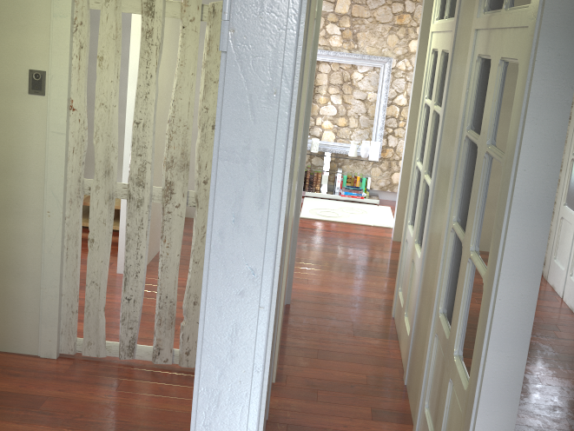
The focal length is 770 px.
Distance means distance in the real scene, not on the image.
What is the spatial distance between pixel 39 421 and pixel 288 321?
6.66 feet

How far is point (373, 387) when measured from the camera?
178 inches

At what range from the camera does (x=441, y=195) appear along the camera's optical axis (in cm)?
402

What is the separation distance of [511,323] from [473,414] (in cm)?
37

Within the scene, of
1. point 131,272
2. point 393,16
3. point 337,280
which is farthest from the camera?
point 393,16

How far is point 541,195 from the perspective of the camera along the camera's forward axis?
2477 millimetres

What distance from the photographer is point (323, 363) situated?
189 inches

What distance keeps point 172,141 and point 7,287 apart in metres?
1.28

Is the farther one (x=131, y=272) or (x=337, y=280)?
(x=337, y=280)

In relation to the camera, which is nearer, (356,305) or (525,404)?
(525,404)

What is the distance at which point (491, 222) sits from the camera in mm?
7772

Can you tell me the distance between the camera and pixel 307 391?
4.40 metres

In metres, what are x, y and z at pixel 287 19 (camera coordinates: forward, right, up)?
(1.24, 0.00, 0.32)

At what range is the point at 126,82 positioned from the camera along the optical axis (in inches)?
304

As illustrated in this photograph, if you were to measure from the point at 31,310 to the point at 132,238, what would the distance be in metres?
0.73

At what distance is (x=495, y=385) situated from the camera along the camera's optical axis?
2.64 metres

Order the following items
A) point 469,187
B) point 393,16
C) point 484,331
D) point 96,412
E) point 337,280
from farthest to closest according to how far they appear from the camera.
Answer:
point 393,16
point 337,280
point 96,412
point 469,187
point 484,331

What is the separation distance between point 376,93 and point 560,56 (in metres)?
7.26

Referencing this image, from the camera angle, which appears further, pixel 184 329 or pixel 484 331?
pixel 184 329

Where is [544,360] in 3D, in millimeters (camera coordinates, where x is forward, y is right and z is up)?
(5176, 1750, -981)

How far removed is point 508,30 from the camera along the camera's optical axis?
2.83 m

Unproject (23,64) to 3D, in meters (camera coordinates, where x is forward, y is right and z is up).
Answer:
(4.15, -1.41, 0.81)

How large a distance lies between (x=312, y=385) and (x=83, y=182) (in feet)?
5.71
